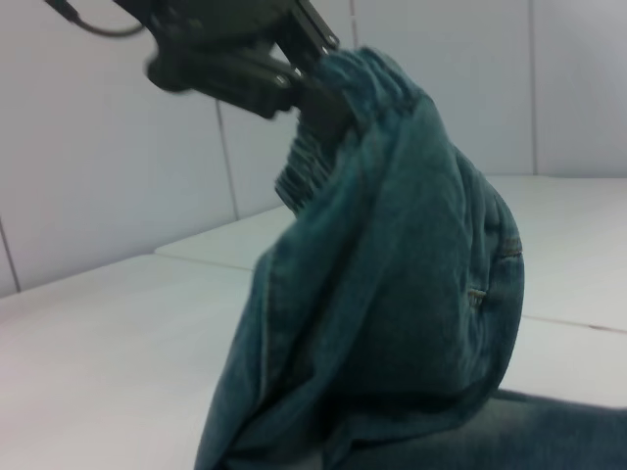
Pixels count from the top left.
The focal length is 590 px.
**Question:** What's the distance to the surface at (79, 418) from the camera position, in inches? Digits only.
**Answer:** 18.0

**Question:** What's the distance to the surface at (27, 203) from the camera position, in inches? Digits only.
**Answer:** 32.5

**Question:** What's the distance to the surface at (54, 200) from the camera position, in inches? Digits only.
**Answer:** 33.4

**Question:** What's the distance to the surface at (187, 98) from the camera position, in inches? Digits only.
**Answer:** 38.5

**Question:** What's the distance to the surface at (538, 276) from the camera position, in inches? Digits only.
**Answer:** 24.2

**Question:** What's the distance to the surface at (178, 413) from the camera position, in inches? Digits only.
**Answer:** 17.5

